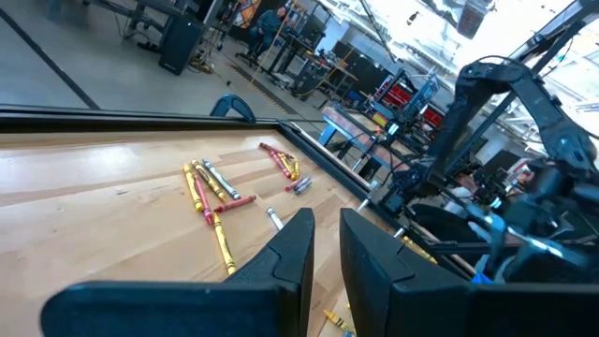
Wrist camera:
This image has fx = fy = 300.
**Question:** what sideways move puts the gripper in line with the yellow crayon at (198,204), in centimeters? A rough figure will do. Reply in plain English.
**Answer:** Estimate: 14 centimeters left.

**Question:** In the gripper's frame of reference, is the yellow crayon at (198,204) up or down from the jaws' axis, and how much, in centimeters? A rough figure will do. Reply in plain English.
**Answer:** Shift 11 centimeters down.

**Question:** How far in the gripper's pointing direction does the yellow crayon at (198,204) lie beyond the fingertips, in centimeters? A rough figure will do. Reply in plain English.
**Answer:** 24 centimeters ahead.

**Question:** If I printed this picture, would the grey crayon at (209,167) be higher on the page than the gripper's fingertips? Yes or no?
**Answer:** Yes.

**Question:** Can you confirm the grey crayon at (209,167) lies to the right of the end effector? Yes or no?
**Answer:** No

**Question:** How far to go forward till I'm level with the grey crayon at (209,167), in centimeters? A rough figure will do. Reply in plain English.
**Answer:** I'd say 34 centimeters.

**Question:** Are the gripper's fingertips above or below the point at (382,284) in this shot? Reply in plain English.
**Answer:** The gripper's fingertips appear above the point at (382,284) in the shot.

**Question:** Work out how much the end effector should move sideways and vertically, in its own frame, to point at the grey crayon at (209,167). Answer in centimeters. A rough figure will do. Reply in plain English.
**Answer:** It's 15 centimeters left and 10 centimeters down.

